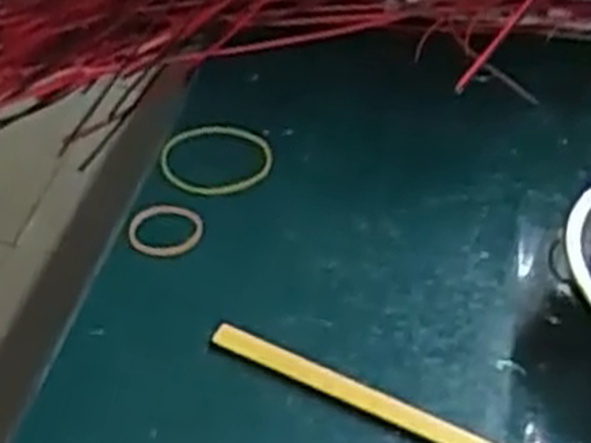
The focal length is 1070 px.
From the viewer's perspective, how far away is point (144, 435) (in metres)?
0.385

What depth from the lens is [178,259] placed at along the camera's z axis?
45.0 centimetres

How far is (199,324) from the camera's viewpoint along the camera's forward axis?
41.7cm

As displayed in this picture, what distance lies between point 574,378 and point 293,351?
0.352 ft

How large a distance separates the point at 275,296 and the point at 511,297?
0.322ft

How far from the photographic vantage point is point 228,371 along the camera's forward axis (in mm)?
406

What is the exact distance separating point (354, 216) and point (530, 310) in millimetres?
87

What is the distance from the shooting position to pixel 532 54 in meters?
0.598

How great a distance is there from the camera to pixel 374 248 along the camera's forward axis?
0.459 meters

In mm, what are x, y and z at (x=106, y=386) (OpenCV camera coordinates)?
(-70, 61, 403)

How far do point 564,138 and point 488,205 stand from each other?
0.082 meters

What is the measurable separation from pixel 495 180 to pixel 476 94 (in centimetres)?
8.1

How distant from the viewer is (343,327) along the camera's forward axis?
422mm

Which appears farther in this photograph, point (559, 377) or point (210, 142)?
point (210, 142)

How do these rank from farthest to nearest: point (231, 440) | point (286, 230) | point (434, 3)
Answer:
point (434, 3), point (286, 230), point (231, 440)

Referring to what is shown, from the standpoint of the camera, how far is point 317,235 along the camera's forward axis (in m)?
0.464

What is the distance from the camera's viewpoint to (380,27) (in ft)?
1.924

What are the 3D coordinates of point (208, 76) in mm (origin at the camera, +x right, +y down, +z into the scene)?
(-47, -78, 572)

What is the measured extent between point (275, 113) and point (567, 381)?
0.693 ft

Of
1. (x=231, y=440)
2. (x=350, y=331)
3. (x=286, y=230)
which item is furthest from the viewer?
(x=286, y=230)

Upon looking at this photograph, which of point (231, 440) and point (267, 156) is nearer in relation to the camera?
point (231, 440)

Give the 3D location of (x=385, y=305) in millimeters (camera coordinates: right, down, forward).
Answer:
(36, 34, 435)
